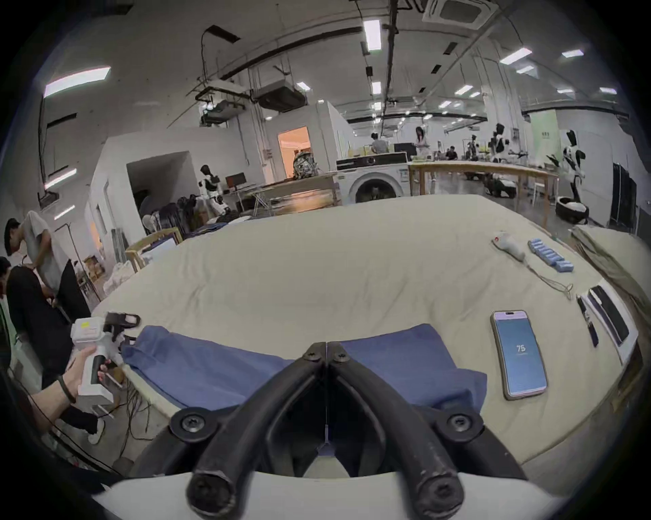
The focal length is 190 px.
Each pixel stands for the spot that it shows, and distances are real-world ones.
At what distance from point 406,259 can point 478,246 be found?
0.225 metres

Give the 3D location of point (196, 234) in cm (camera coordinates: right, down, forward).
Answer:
(-94.0, -19.1, 120.0)

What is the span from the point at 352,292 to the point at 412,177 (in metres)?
1.403

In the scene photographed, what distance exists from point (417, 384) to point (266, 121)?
7712mm

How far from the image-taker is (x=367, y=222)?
74.9 centimetres

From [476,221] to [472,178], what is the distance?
6.109m

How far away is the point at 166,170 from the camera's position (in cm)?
410.3

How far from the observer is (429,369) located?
0.199m

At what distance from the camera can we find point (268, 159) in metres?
5.948

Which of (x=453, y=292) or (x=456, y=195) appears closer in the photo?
(x=453, y=292)

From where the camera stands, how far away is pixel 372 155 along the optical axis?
1.361m

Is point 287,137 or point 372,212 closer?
point 372,212

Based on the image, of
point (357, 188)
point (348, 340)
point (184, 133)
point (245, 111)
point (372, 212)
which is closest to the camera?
point (348, 340)

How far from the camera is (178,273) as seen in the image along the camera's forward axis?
0.676 m

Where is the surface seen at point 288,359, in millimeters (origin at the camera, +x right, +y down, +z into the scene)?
(-57, 155, 271)

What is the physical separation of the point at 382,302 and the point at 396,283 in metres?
0.064

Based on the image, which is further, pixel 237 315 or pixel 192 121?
pixel 192 121

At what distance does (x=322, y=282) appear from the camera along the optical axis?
1.450 ft

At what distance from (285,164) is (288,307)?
7004 millimetres

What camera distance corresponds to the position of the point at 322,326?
1.062 ft

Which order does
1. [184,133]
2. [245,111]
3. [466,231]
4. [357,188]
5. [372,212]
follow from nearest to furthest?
[466,231] < [372,212] < [357,188] < [184,133] < [245,111]

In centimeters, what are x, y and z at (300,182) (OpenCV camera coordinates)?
(-23.5, -73.0, 170.8)

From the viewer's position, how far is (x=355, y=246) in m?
0.572
